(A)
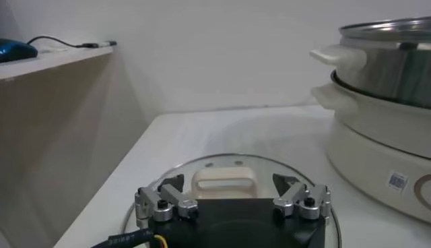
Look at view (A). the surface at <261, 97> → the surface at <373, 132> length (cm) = 38.5
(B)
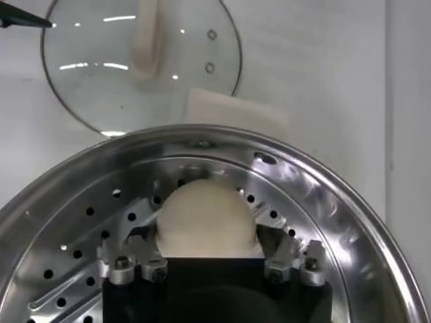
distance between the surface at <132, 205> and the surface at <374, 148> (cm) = 38.6
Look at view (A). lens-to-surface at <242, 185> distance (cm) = 29.0
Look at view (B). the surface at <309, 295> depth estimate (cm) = 14.2
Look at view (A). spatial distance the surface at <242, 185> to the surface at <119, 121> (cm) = 55.4
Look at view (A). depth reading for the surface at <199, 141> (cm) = 49.9
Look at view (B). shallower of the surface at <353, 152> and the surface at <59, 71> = surface at <59, 71>
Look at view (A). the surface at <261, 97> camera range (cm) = 64.4
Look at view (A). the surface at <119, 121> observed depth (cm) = 71.1
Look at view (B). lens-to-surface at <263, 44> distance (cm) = 44.8
